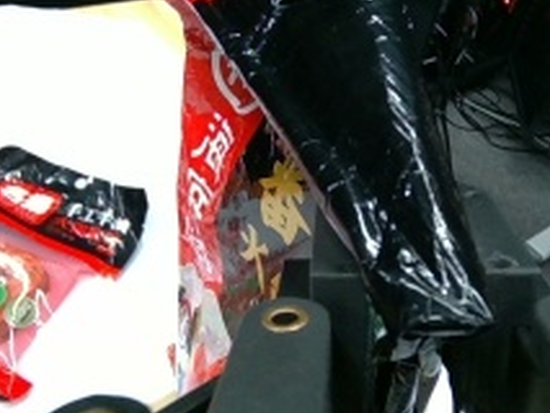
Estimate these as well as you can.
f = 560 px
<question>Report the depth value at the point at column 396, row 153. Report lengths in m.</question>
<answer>Its depth is about 0.083 m.</answer>
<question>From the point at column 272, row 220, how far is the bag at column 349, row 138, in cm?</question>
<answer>About 5.2 cm.</answer>
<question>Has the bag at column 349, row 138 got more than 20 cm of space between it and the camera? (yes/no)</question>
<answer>No.</answer>
